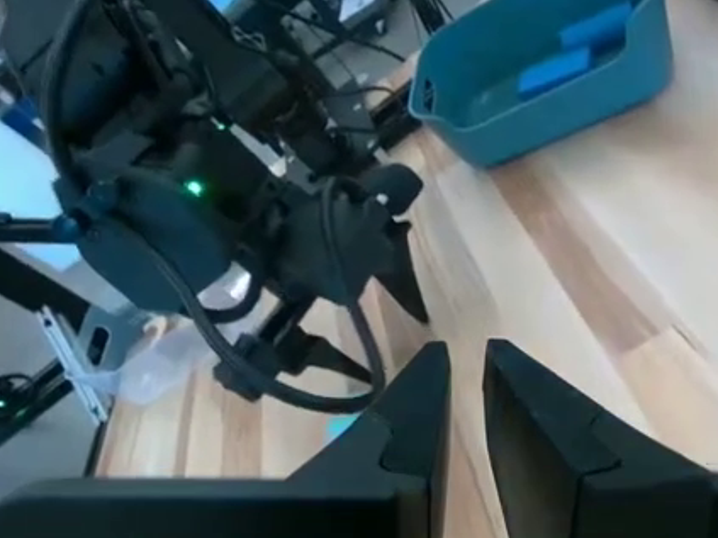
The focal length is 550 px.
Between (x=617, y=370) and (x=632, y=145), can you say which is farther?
(x=632, y=145)

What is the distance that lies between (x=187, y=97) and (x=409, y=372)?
0.799 ft

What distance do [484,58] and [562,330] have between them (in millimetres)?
301

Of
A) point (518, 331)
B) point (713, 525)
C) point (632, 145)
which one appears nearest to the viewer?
point (713, 525)

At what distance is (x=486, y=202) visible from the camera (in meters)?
0.446

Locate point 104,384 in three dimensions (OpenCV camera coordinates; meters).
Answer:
(-0.258, 0.118, 0.588)

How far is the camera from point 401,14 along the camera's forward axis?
3.318 m

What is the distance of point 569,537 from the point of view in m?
0.061

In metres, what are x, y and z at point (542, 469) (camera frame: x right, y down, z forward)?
(0.024, 0.026, 0.069)

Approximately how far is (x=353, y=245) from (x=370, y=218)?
0.018 metres

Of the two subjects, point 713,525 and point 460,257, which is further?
point 460,257

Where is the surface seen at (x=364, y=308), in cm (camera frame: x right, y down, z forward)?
(0.6, 3.3, 46.7)

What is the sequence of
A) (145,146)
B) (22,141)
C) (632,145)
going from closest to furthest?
1. (145,146)
2. (632,145)
3. (22,141)

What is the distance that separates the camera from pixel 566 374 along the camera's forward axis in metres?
0.307

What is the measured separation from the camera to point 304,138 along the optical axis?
58.8 cm

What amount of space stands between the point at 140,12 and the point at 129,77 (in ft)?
0.125

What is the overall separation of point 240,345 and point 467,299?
0.532 ft

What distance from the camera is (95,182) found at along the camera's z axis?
250 mm

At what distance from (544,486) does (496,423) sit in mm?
23

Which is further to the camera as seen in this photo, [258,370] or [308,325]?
[308,325]

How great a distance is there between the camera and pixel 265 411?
18.48 inches

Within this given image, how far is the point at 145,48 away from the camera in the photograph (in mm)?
286

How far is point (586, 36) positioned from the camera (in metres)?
0.443
